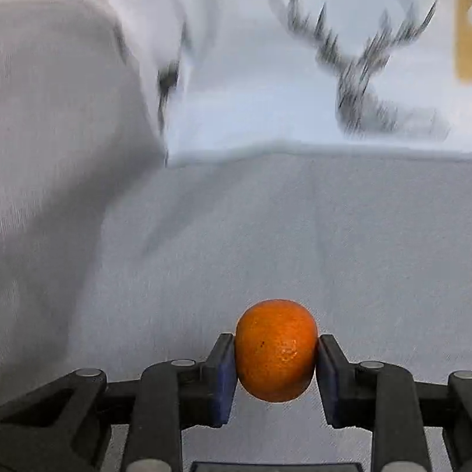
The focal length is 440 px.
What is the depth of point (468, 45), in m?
0.44
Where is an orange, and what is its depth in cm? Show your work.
Position in the image: (277, 333)
Edge pixels: (269, 401), (280, 299)
Apparent span = sqrt((280 - 269)^2 + (401 - 299)^2) = 103 px
Real span: about 3.5 cm
Distance = focal length * real span / apparent span = 440 * 3.5 / 103 = 15.0 cm
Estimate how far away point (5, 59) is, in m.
0.19
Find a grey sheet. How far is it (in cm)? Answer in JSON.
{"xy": [11, 233], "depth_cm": 16.3}
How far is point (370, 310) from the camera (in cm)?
28.6
